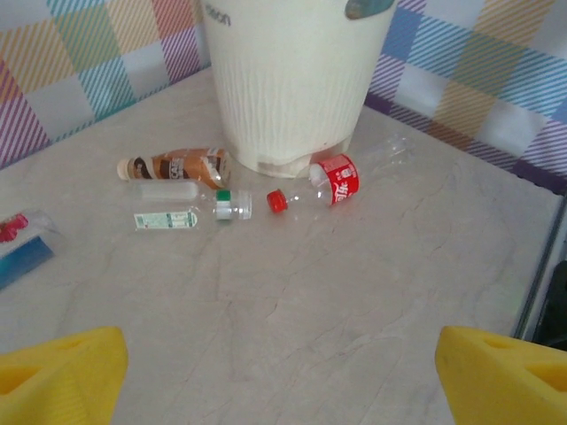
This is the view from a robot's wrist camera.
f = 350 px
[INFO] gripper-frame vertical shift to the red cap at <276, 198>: 12 cm down
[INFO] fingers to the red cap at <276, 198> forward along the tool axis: 37 cm
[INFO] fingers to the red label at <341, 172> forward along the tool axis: 40 cm
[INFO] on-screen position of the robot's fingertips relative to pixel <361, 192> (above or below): Below
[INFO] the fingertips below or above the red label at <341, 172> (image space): Below
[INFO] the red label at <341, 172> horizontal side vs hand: Right
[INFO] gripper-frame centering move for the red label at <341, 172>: 9 cm to the right, then 9 cm down
